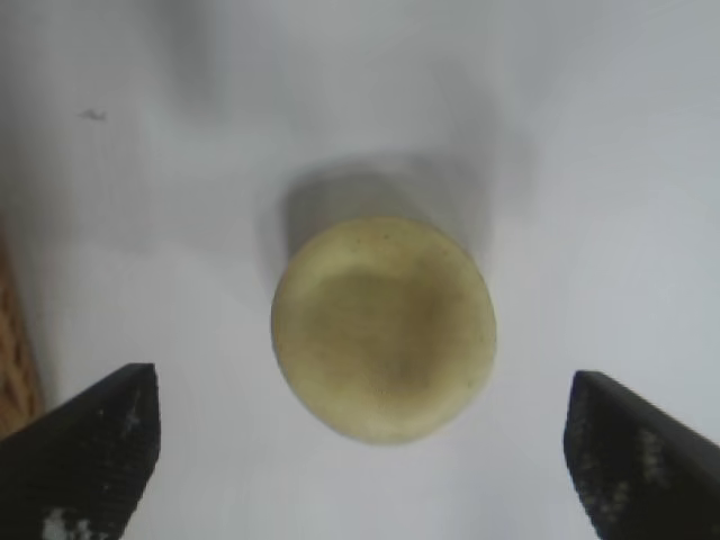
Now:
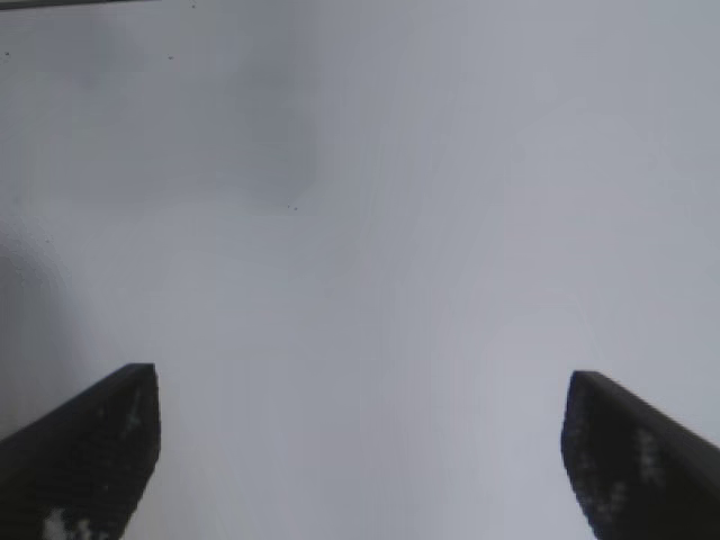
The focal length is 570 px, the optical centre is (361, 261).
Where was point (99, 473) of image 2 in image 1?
on the gripper
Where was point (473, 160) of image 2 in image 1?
out of view
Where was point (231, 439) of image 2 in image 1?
[255, 64]
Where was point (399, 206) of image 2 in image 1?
out of view
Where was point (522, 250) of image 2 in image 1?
out of view
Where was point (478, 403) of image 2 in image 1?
out of view
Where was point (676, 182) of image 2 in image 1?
out of view
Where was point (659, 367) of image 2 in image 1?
out of view
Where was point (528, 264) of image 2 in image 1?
out of view
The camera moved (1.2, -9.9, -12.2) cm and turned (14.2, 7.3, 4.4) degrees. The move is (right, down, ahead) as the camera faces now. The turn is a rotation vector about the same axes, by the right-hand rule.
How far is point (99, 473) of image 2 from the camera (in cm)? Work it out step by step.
Match in image 1: it moves with the camera, so can't triangulate
Depth by eye ≈ 9.5 cm
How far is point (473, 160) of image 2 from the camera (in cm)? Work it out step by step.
Match in image 1: out of view, so can't triangulate
Depth by eye ≈ 27.4 cm
